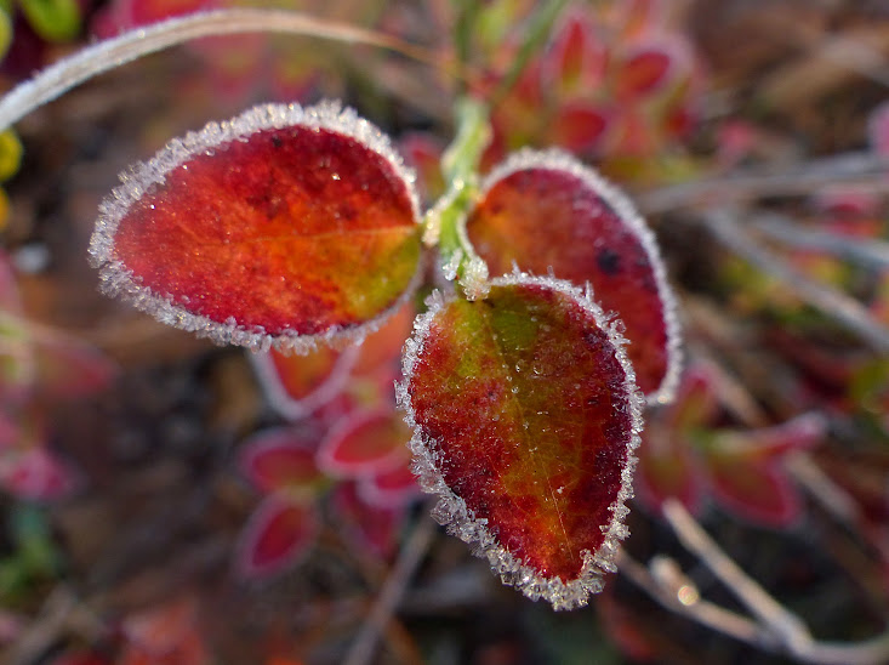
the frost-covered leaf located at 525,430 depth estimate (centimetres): 6
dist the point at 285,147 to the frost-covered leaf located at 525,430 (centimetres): 2
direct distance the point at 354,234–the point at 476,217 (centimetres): 1
